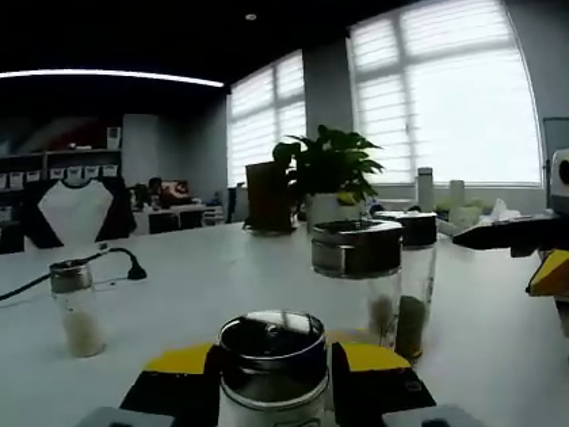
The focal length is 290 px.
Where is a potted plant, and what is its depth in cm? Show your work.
Position in the image: (328, 182)
Edge pixels: (290, 189), (370, 159)
Size in the image = sqrt((370 - 290)^2 + (189 - 159)^2) = 85 px
Real size ≈ 28.8 cm
Depth = focal length * real size / size in the image = 290 * 28.8 / 85 = 98.3 cm
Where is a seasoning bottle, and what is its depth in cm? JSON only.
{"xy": [69, 275], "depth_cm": 20.0}
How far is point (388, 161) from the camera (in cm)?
240.9
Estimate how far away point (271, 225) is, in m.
1.014
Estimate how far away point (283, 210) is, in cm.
97.6
